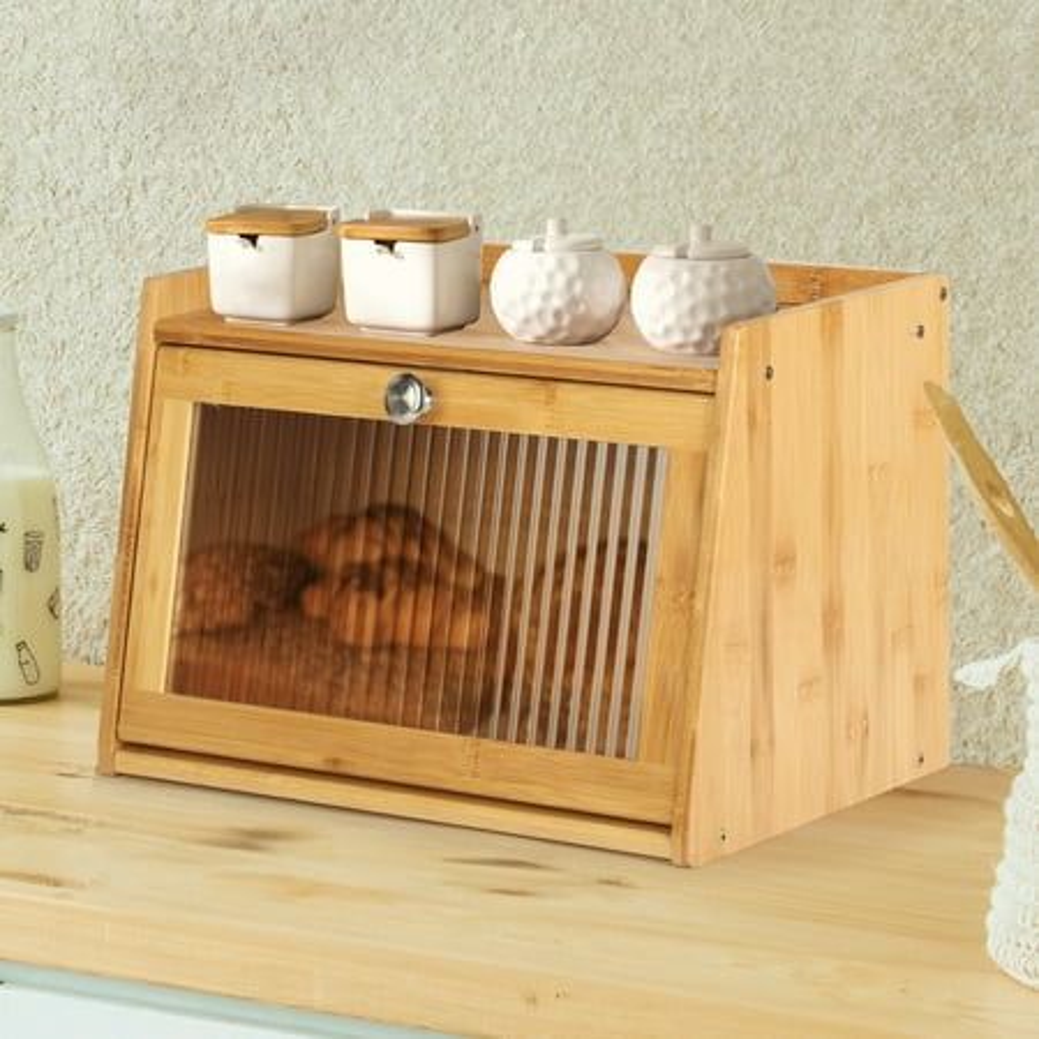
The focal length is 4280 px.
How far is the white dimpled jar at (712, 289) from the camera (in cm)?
234.4
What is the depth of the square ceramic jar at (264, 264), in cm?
243.4
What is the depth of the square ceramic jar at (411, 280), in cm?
240.5
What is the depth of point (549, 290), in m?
2.375
